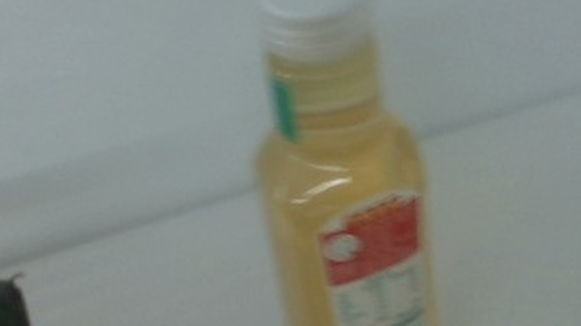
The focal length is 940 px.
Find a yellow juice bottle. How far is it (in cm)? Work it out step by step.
Position in the image: (341, 225)
Edge pixels: (263, 211), (424, 177)
Apparent span = √((424 - 263)² + (211 - 177)²) = 165 px
Real span ≈ 6.1 cm
Depth = focal length · real span / apparent span = 940 · 6.1 / 165 = 34.8 cm
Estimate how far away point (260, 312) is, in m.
0.481
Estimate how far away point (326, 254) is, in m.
0.342
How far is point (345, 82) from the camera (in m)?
0.316
